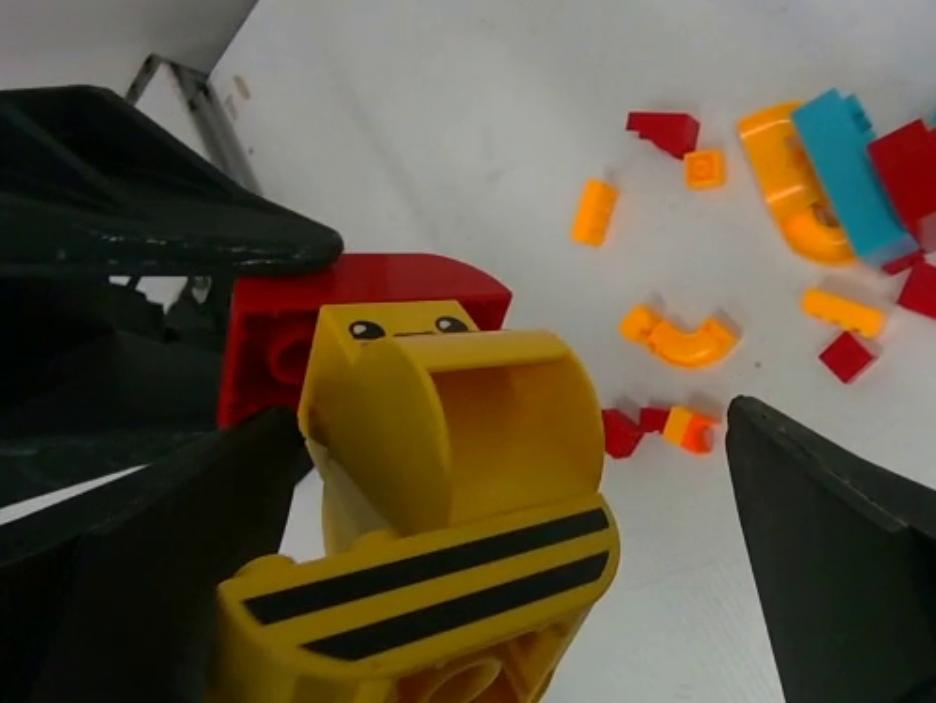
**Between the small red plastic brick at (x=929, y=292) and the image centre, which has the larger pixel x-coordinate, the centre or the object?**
the object

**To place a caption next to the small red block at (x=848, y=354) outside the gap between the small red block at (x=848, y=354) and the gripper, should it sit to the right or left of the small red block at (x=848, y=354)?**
right

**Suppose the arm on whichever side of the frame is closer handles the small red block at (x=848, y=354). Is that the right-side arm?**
yes

